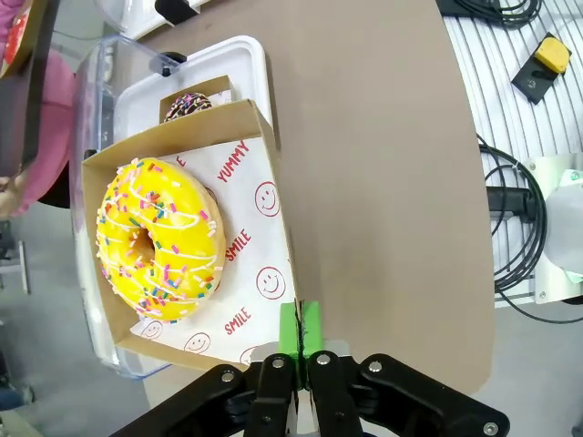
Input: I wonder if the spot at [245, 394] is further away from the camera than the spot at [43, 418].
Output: Nope
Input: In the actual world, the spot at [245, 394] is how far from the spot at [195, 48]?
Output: 0.544 meters
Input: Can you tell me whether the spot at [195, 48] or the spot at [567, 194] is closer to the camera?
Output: The spot at [567, 194]
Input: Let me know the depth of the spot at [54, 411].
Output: 2.368 meters
